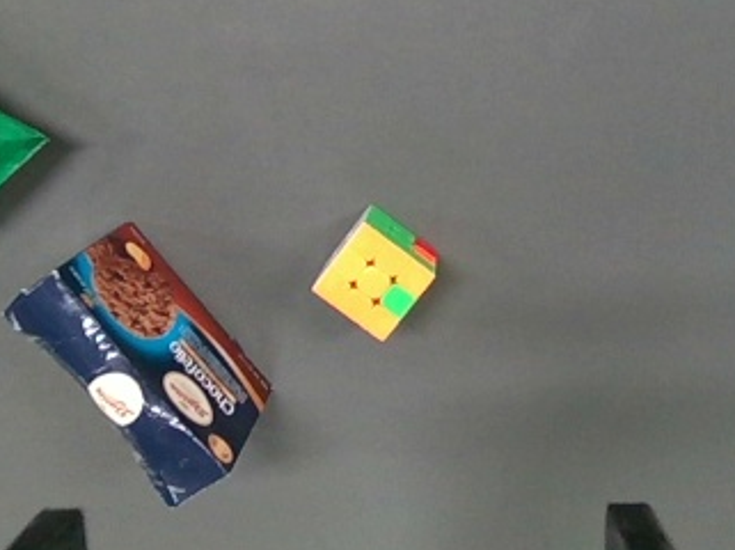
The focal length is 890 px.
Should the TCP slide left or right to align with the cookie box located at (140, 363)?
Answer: left
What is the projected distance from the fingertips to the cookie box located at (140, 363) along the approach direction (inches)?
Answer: roughly 12.8 in
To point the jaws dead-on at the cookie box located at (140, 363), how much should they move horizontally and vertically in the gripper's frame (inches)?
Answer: left by 5.3 in, down by 3.2 in
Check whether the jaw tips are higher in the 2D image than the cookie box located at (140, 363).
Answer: no
